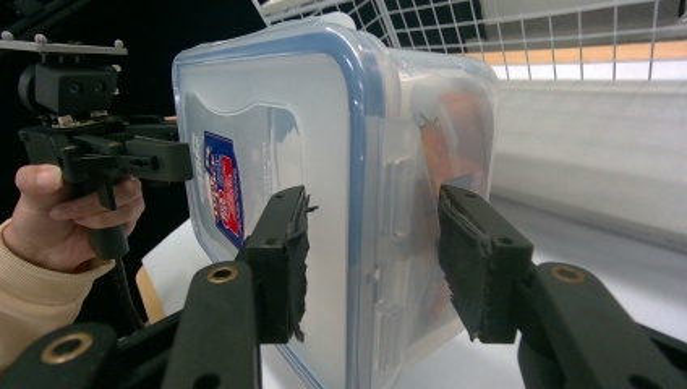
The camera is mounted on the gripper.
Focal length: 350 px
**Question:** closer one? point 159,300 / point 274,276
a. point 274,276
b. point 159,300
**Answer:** a.

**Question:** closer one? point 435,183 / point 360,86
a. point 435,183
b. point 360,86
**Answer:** b.

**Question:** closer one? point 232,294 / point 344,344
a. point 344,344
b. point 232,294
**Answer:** b.

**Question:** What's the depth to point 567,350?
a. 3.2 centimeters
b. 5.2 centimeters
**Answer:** b.

